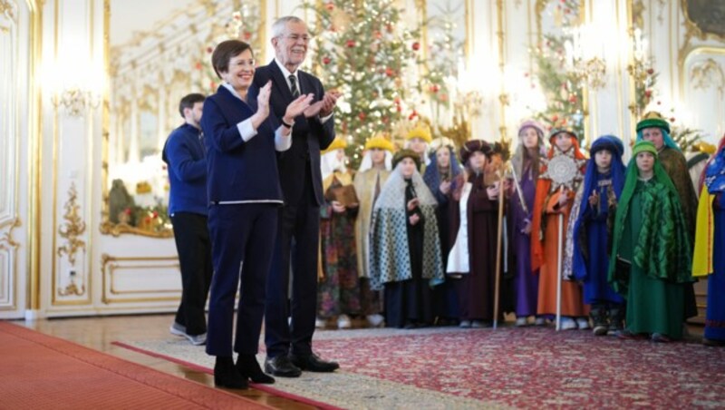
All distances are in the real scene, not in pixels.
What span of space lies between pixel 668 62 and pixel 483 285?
316 cm

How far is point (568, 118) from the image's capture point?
8.99 meters

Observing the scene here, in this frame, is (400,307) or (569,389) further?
(400,307)

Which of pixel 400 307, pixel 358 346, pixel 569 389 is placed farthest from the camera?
pixel 400 307

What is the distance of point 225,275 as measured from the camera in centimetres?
352

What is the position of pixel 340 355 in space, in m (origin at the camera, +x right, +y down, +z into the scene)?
(-0.12, 0.82, 4.77)

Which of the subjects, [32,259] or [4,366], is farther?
[32,259]

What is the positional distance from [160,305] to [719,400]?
6.88 meters

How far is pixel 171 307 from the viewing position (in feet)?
30.0

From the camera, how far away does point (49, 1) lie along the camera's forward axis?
8.84 metres

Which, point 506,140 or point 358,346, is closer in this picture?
point 358,346

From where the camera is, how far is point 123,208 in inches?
356

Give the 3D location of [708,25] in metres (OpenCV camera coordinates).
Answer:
(3.11, -1.61, 7.88)

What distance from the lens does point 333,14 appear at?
914 cm

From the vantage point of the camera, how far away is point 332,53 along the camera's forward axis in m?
9.17

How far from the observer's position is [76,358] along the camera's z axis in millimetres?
4691

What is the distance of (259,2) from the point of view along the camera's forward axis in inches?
387

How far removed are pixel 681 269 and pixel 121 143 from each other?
5.94 metres

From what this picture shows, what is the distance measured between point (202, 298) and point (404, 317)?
186cm

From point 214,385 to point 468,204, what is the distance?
11.6 feet

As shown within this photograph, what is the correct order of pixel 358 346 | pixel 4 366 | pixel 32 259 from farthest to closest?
pixel 32 259, pixel 358 346, pixel 4 366

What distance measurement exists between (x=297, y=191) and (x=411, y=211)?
2954 mm

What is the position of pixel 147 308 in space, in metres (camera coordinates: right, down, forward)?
(-2.22, 1.07, 9.03)
